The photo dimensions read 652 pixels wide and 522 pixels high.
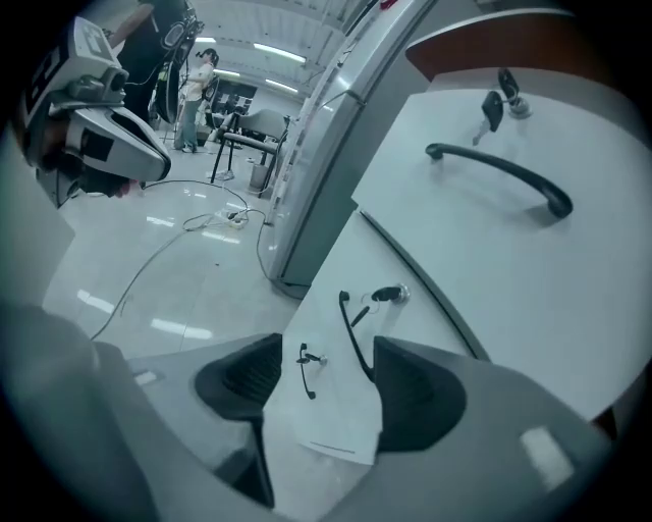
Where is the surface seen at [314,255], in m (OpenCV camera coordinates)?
(-0.044, -0.020, 0.577)

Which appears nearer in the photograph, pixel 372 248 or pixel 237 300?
pixel 372 248

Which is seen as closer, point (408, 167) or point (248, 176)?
point (408, 167)

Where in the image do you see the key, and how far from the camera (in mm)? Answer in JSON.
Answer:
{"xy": [387, 295], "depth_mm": 127}

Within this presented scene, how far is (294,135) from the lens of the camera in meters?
0.699

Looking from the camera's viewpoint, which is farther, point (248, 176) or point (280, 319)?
point (248, 176)

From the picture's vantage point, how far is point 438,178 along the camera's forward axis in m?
0.102

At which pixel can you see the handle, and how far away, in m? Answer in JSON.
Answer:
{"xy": [352, 336], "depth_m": 0.163}

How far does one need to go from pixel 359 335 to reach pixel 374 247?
0.108 meters

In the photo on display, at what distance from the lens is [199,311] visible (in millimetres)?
405

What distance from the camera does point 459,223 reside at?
0.085 meters

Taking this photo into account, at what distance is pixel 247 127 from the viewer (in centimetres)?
110.5

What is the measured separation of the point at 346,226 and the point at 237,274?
533 millimetres

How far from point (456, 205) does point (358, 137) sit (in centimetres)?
37.7

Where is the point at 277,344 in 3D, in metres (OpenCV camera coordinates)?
(-0.031, 0.053, 0.089)

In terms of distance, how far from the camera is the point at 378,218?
0.161m

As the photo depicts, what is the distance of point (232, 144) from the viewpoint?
1.160 metres

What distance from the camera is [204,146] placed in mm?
2254

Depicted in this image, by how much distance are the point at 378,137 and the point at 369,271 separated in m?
0.398
